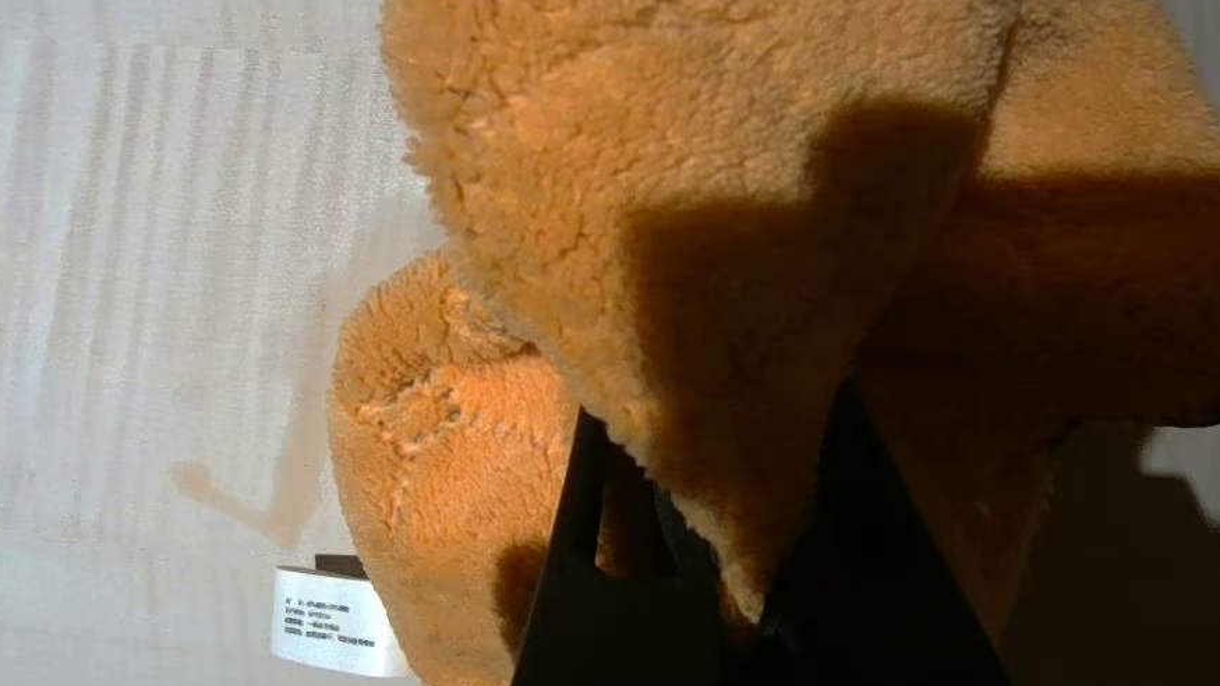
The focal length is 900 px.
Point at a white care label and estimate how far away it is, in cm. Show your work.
Location: (332, 625)
Endpoints: (334, 669), (349, 577)
Span in the image = sqrt((349 - 334)^2 + (669 - 577)^2) = 93 px
Physical span ≈ 2.5 cm
Distance from the camera = focal length * physical span / span in the image = 900 * 2.5 / 93 = 24.2 cm
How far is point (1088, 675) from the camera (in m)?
0.207
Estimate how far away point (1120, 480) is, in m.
0.203
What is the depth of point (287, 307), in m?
0.229
